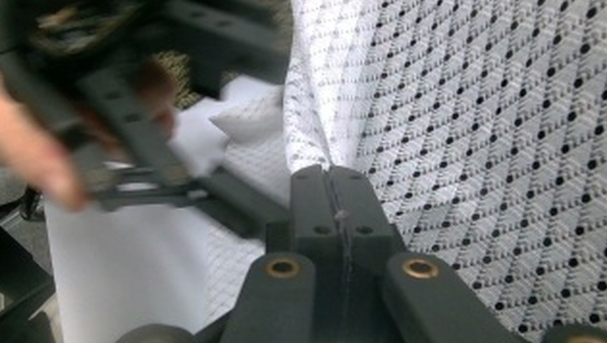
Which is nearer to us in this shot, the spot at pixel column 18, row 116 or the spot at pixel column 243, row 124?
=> the spot at pixel column 18, row 116
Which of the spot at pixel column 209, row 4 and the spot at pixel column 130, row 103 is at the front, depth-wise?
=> the spot at pixel column 130, row 103
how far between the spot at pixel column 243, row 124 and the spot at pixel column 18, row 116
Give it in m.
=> 0.151 m
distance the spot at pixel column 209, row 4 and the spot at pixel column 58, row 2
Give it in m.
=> 0.055 m
